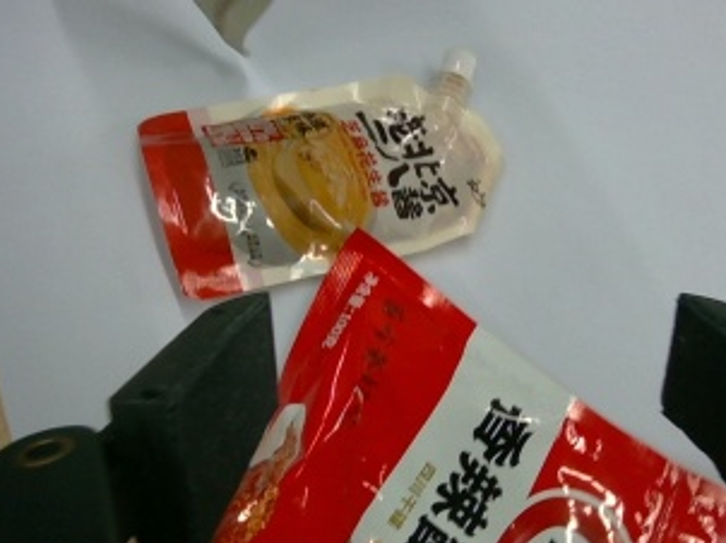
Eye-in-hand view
Could you tell me how long the packet at (299, 166) is in the real world? Roughly is fine. 16 cm.
Can you tell how far the packet at (299, 166) is from the camera? Roughly is fine. 22 cm.
Estimate the real-world distance between the white cap at (457, 58) and the packet at (299, 166). Roughly is fine. 11 cm.
